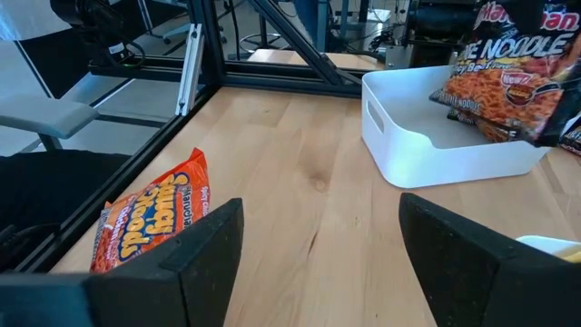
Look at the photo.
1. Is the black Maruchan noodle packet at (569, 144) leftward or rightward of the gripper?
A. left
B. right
B. right
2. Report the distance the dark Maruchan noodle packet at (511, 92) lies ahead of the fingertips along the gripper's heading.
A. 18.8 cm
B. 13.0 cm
A. 18.8 cm
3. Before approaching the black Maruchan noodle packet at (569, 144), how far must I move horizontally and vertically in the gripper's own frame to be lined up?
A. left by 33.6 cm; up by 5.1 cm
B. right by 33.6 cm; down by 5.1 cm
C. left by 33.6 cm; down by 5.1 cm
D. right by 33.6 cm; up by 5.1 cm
B. right by 33.6 cm; down by 5.1 cm
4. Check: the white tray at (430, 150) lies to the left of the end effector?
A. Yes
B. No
B. No
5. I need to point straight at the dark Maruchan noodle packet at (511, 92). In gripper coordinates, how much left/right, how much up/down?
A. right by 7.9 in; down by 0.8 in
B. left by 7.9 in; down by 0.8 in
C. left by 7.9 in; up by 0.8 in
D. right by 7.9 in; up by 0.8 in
D. right by 7.9 in; up by 0.8 in
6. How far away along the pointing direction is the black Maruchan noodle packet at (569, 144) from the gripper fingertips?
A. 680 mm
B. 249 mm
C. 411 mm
B. 249 mm
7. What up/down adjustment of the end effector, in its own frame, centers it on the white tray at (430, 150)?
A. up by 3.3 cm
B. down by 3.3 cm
B. down by 3.3 cm
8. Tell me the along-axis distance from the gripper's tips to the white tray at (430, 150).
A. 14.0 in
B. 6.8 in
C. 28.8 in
B. 6.8 in
